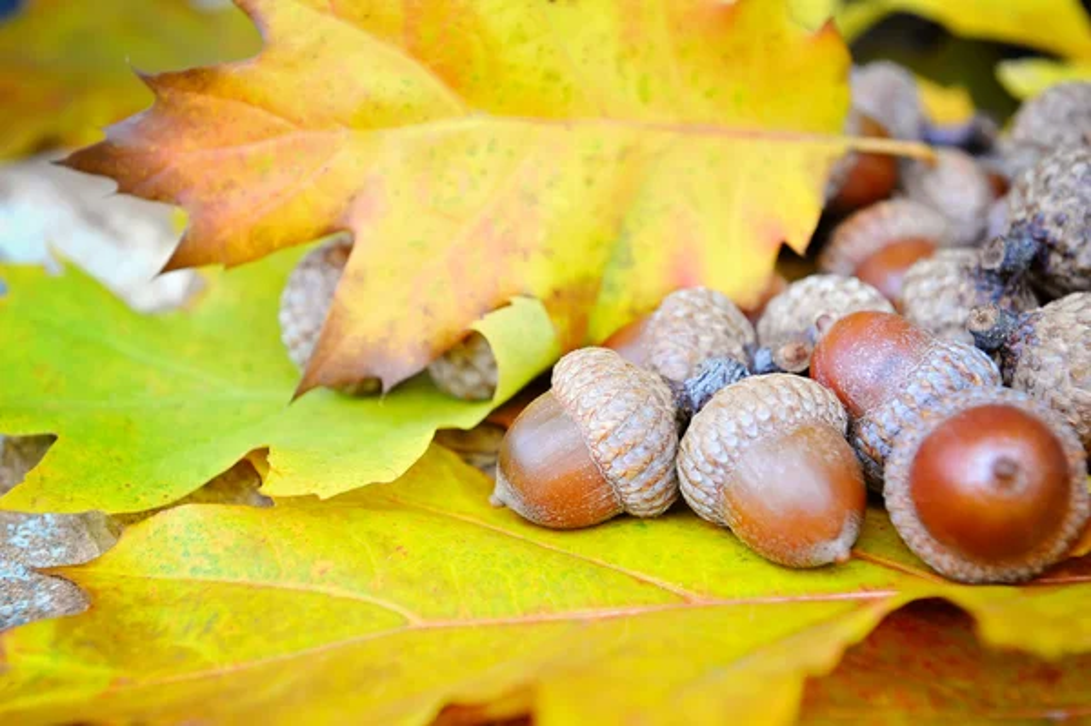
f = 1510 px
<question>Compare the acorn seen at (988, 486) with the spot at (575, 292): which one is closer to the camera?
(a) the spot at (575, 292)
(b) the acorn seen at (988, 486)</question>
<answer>(b)</answer>
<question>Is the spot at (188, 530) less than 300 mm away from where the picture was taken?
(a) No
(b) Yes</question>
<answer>(b)</answer>
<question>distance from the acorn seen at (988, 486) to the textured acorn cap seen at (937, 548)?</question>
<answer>0.7 cm</answer>
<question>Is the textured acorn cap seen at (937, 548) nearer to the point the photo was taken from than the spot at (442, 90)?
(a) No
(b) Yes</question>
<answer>(b)</answer>
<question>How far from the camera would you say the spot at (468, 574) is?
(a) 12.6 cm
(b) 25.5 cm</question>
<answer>(a)</answer>
